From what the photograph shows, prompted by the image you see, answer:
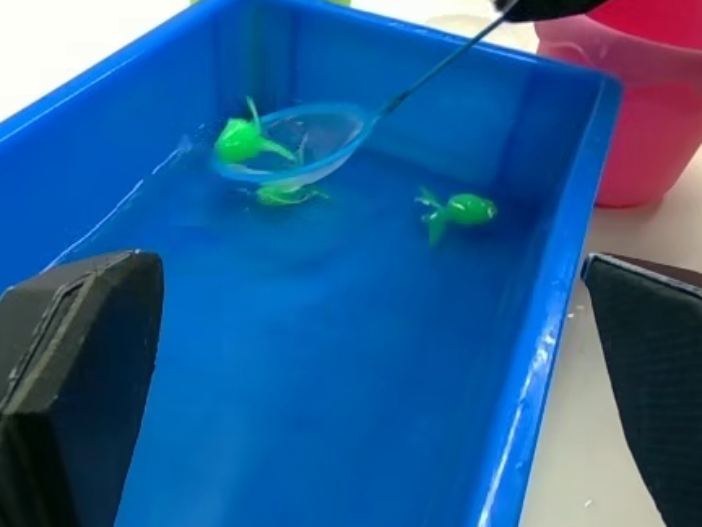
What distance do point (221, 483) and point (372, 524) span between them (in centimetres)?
4.6

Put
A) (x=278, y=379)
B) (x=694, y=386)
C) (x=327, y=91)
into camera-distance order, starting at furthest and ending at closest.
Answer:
(x=327, y=91) > (x=278, y=379) > (x=694, y=386)

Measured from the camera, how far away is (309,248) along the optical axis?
0.267 metres

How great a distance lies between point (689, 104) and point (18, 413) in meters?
0.280

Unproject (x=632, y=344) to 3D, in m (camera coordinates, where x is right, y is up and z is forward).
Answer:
(0.037, -0.011, 0.085)

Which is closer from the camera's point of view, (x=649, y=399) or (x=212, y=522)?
(x=649, y=399)

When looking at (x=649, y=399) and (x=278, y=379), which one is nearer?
(x=649, y=399)

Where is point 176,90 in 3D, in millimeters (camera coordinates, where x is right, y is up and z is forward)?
(-75, 73, 271)

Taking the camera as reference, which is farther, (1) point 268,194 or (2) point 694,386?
(1) point 268,194

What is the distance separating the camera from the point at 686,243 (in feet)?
1.055

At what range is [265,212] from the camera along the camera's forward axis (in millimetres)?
280

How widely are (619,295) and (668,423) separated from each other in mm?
20

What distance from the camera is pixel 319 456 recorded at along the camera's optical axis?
193 millimetres

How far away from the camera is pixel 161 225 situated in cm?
26.6

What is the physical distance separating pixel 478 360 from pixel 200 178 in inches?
5.81

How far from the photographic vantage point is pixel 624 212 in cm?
32.3

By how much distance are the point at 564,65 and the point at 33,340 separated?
0.776ft

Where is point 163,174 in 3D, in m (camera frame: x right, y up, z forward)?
(-0.084, 0.039, 0.281)

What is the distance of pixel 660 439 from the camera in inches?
3.09

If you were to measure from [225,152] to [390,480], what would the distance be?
0.548ft

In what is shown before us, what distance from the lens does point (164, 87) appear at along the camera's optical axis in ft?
0.864

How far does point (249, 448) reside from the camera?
192 mm

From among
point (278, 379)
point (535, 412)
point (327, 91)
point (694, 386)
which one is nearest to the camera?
point (694, 386)
